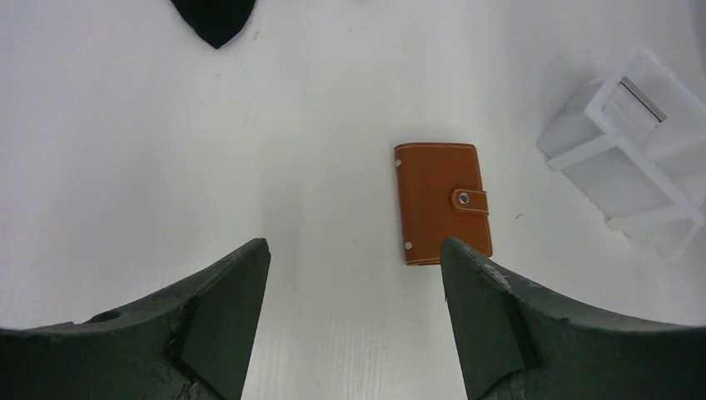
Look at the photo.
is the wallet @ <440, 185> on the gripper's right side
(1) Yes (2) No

1

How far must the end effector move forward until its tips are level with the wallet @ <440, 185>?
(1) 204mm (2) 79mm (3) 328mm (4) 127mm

4

